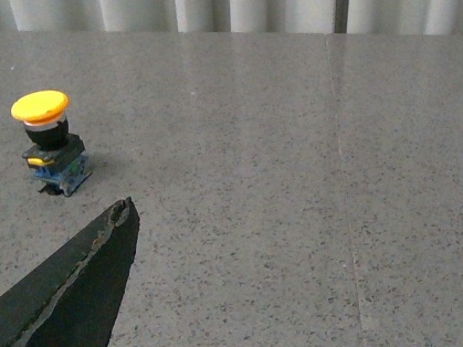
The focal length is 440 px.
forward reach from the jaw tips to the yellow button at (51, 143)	7.5 inches.
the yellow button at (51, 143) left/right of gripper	Left.
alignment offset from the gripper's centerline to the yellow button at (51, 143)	6.6 inches left, 4.4 inches down.
